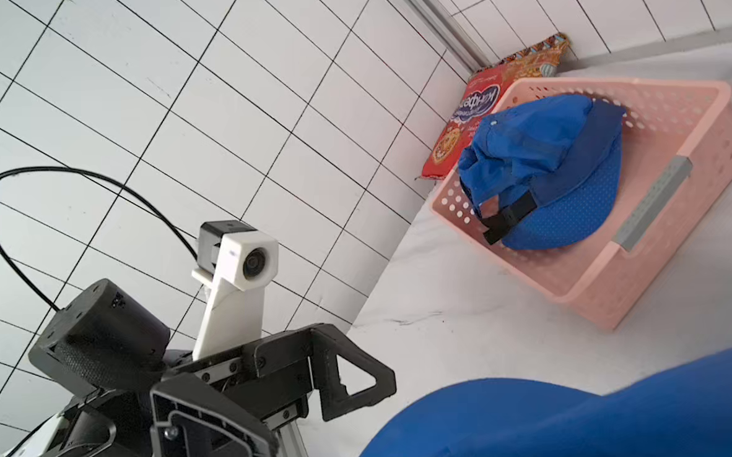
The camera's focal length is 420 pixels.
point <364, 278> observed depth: 818 millimeters
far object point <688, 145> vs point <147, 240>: point <147, 240>
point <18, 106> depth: 588 millimeters
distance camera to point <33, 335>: 630 millimeters
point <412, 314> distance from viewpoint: 650 millimeters
